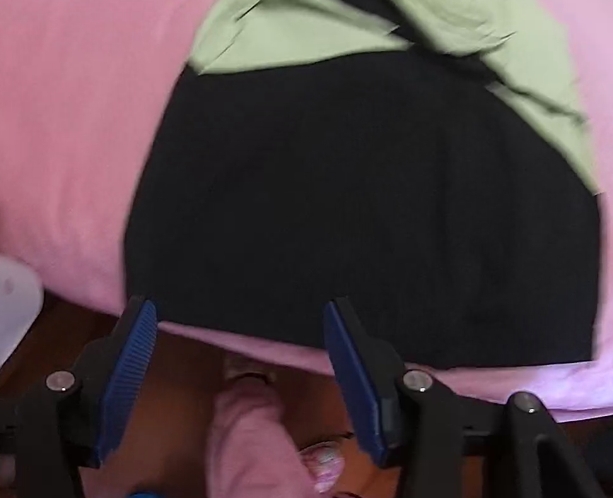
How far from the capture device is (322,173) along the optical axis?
0.376m

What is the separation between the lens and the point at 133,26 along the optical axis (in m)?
0.394

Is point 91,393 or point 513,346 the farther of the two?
point 513,346

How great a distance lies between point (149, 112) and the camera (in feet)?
1.234

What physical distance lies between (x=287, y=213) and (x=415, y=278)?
0.139m

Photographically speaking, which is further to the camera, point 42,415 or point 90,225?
point 90,225

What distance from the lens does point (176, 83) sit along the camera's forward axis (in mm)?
384

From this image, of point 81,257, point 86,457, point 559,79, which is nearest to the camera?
point 86,457

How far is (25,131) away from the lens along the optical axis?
338mm

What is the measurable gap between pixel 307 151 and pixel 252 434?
1.400 ft

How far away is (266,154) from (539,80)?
1.459ft

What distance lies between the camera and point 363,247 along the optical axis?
1.201ft

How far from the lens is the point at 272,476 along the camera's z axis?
45.8 centimetres

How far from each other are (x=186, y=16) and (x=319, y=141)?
24.8 centimetres

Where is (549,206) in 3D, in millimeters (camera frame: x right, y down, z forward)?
(310, -44, 419)

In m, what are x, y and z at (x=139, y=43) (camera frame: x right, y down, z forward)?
(-0.197, -0.248, 0.391)

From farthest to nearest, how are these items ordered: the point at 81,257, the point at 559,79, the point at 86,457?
1. the point at 559,79
2. the point at 81,257
3. the point at 86,457

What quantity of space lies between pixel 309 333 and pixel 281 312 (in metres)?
0.032

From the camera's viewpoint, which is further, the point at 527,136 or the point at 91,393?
the point at 527,136

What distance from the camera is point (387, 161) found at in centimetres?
38.8

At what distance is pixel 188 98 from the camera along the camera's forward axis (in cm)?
38.3

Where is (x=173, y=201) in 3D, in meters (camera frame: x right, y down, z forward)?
(-0.127, -0.046, 0.357)

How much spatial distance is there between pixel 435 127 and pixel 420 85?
0.062m
